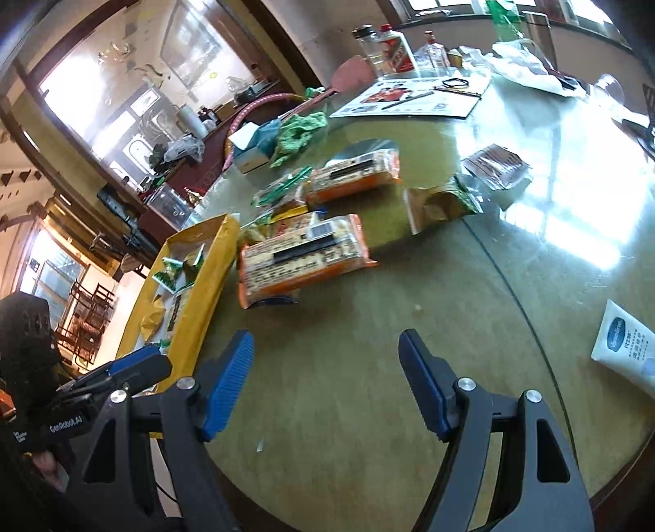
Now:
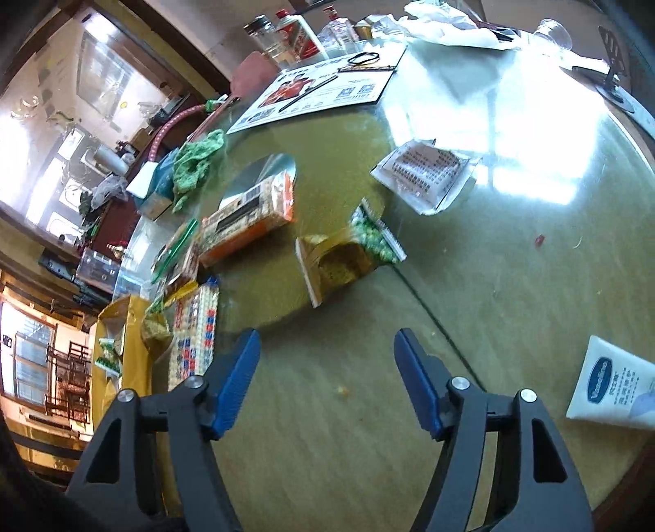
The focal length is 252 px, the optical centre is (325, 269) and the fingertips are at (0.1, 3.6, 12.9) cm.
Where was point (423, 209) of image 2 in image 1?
[496, 187]
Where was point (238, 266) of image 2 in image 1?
[341, 207]
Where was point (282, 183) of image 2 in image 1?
[391, 156]
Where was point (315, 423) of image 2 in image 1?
[387, 337]
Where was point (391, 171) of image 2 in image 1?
[475, 162]
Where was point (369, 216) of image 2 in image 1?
[460, 183]
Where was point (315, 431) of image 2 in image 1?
[386, 345]
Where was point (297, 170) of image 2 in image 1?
[399, 152]
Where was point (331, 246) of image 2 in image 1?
[434, 192]
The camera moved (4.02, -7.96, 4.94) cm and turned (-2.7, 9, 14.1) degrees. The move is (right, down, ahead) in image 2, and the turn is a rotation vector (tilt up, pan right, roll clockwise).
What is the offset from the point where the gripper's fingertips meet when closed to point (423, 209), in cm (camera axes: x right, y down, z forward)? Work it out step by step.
In image 1: (496, 187)
Lens distortion: too large to triangulate
Depth ≈ 15.7 cm
Right of the camera ≈ 6.6 cm
Down from the camera ≈ -4.1 cm
From the fingertips = (right, down, depth) − fingertips = (6.6, -4.1, 15.7) − (0.1, 3.6, 12.9) = (6.5, -7.7, 2.8) cm
If I closed now, would that point be between the fingertips? no
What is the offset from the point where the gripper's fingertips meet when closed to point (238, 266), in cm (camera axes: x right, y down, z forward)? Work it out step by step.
In image 1: (341, 207)
Lens distortion: small
Corrected for the turn = (341, 207) rotated by (2.7, -9, -14.1) degrees = (284, 197)
Shift in y = 197 − 266 = -69 px
Pixels from centre = 197 − 269 = -72 px
Depth = (focal length × move down − pixels from centre × move ahead) / shift = (252 × (-7.96) − (-72) × 4.94) / (-69) = (-2005.92 − (-355.68)) / (-69) = -1650.24 / (-69) = 23.9 cm
Right of the camera ≈ -8.6 cm
Down from the camera ≈ -0.4 cm
From the fingertips = (right, down, depth) − fingertips = (-8.6, -0.4, 23.9) − (0.1, 3.6, 12.9) = (-8.7, -4.0, 11.0) cm
If I closed now, would that point be between the fingertips? no
